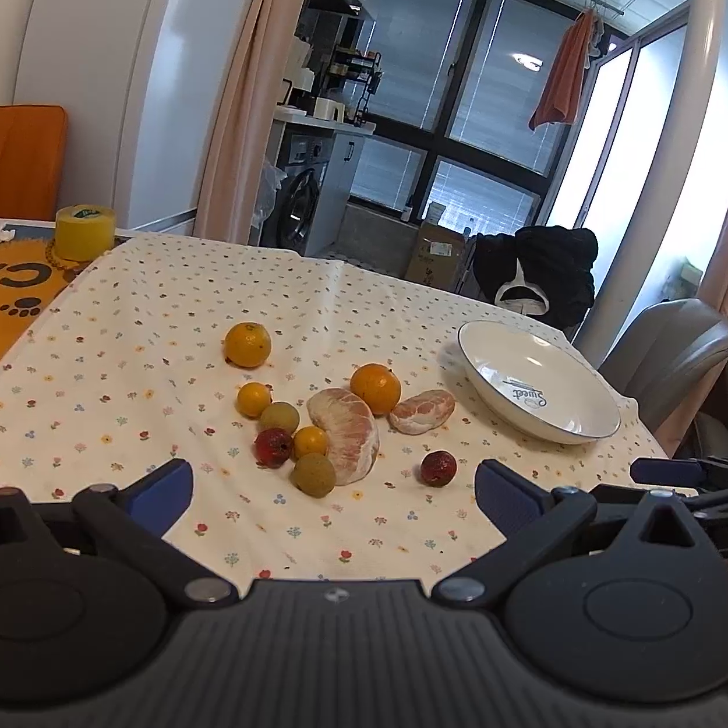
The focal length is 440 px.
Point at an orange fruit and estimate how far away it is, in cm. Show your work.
Pixel: (373, 382)
Edge pixels: (359, 368), (395, 406)
Span in the image = √((395 − 359)² + (406 − 368)²) = 52 px
True span ≈ 4.2 cm
Distance from the camera = focal length × true span ÷ span in the image = 440 × 4.2 ÷ 52 = 35.5 cm
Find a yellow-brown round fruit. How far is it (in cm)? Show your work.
Pixel: (315, 476)
Edge pixels: (296, 462), (334, 487)
Span in the image = √((334 − 296)² + (487 − 462)²) = 45 px
True span ≈ 2.8 cm
Distance from the camera = focal length × true span ÷ span in the image = 440 × 2.8 ÷ 45 = 27.4 cm
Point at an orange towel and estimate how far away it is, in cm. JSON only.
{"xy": [561, 95], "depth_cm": 164.2}
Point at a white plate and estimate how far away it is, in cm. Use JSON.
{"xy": [535, 384], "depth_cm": 47.1}
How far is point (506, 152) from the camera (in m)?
2.476
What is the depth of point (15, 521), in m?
0.069
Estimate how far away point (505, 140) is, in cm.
244.4
